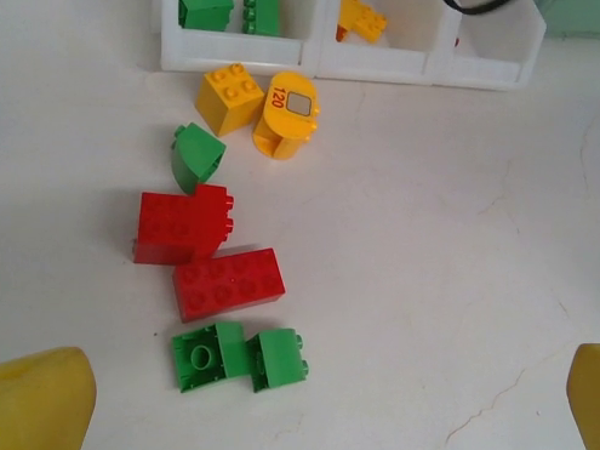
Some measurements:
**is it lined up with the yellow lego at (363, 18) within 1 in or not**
No

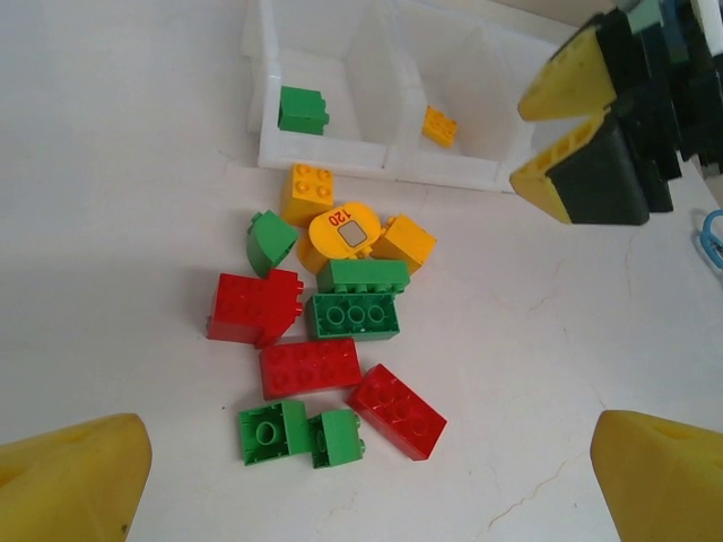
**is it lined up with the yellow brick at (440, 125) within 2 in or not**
No

